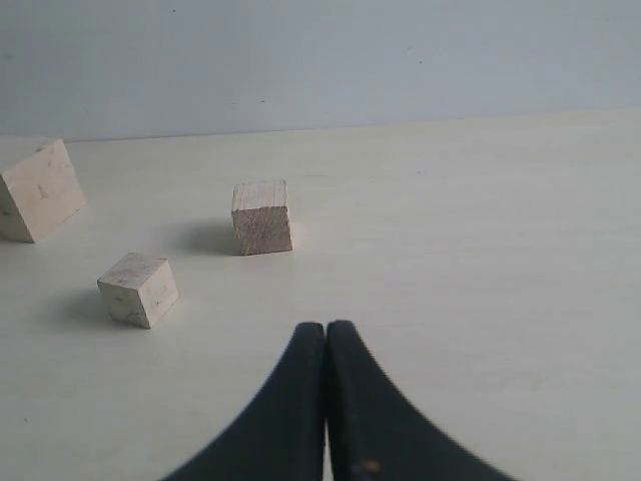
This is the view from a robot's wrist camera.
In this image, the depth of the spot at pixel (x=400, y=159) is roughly 591 mm.
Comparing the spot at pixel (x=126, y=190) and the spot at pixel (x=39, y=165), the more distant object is the spot at pixel (x=126, y=190).
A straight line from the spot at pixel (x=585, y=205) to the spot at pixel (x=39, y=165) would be 537 mm long.
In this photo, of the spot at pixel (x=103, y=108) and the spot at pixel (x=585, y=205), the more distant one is the spot at pixel (x=103, y=108).
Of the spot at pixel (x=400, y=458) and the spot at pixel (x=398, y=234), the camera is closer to the spot at pixel (x=400, y=458).
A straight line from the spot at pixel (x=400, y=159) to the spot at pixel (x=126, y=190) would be 326 mm long.
